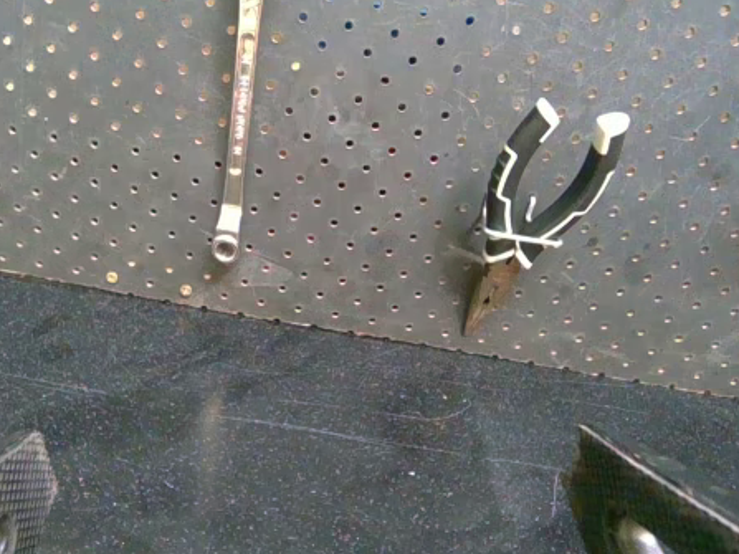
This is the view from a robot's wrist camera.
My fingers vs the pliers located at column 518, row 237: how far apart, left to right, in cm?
right: 11.2 centimetres

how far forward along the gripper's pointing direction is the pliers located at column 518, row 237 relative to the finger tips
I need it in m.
0.216 metres

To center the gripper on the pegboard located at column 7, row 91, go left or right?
left

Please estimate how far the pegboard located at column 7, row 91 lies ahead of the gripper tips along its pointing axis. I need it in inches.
10.0 inches

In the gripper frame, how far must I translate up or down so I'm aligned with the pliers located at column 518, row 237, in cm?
down: 4.8 centimetres

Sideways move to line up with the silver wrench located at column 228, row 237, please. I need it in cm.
left: 5.6 centimetres

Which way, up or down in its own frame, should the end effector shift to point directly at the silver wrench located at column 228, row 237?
down

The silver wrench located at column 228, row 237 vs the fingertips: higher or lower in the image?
higher

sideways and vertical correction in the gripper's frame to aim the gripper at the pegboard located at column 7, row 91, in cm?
left: 19.2 centimetres and up: 2.4 centimetres

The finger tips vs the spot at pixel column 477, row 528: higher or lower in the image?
higher

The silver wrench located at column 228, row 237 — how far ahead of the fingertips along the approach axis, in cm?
22.9 centimetres

